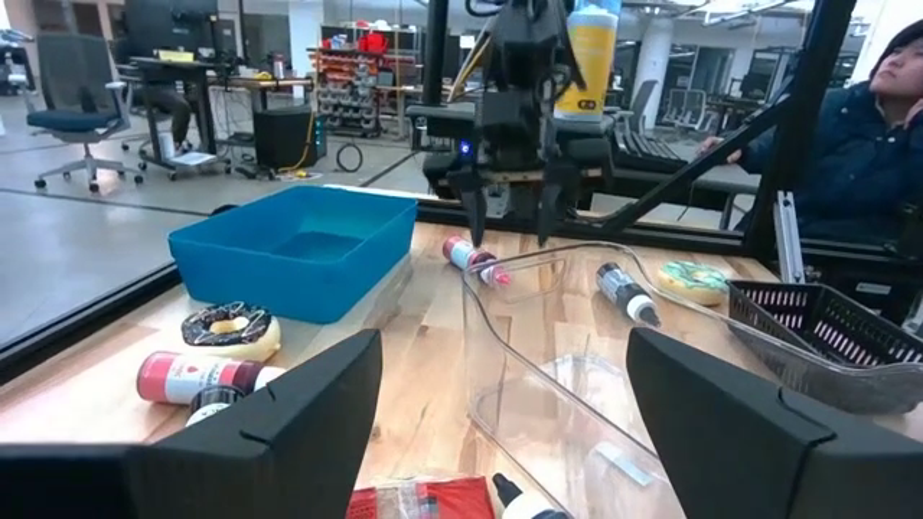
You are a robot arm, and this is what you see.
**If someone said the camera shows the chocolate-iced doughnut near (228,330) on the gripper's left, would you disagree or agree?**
Agree.

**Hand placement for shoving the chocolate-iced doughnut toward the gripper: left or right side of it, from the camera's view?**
Left.

